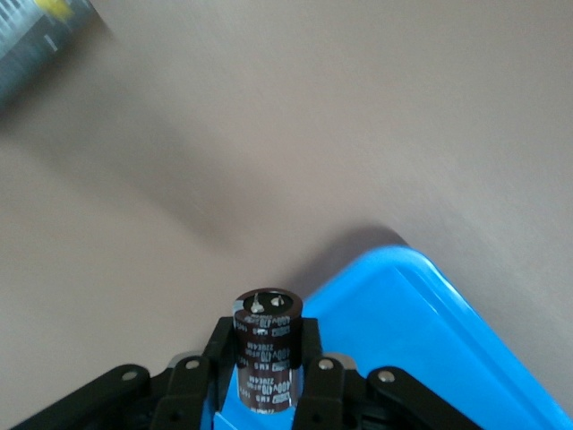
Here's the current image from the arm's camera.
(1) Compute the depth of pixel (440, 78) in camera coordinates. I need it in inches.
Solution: 9.4
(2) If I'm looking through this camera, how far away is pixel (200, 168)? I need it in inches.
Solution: 10.3
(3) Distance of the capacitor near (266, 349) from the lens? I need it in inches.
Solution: 5.7
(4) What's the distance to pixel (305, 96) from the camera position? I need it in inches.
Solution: 9.7
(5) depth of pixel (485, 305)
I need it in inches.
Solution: 11.1
